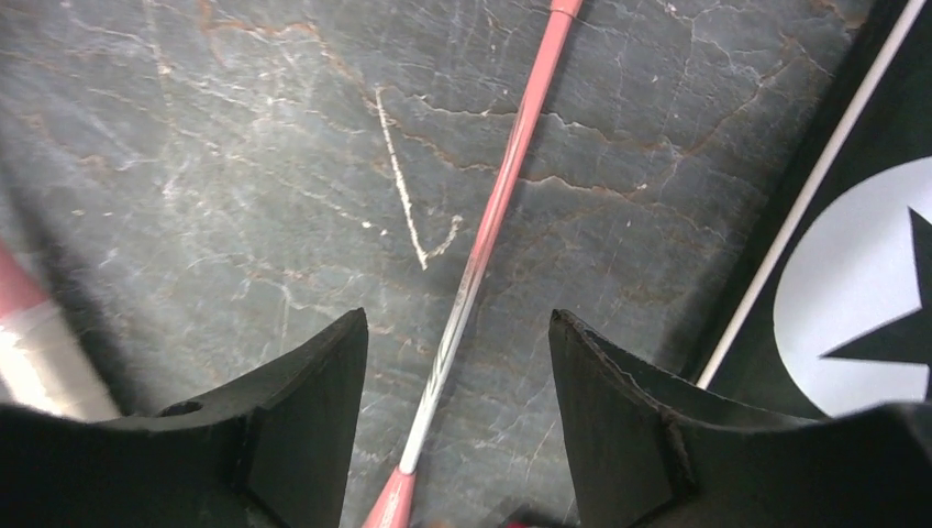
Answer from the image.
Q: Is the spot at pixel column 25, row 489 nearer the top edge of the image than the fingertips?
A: no
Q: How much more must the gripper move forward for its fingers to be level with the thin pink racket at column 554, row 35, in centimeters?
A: 7.7 cm
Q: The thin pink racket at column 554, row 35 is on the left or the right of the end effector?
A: right
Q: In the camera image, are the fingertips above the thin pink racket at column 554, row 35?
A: no
